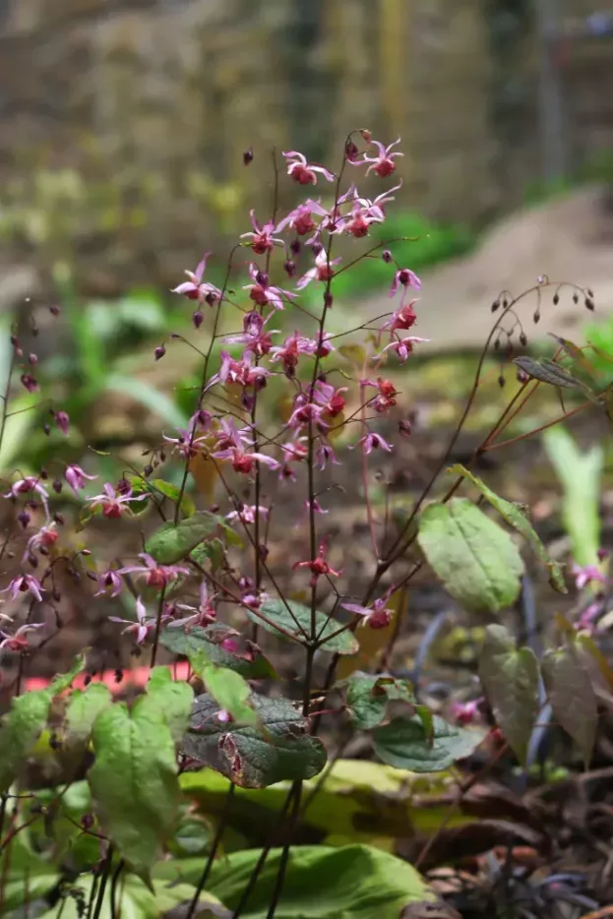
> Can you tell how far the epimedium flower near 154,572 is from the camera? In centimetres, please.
about 52.6 cm
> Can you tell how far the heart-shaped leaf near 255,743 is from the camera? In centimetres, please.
about 54.9 cm
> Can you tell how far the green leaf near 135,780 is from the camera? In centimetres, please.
about 46.9 cm
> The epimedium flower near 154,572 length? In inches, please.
about 1.0 in
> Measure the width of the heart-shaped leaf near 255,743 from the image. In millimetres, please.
about 35 mm
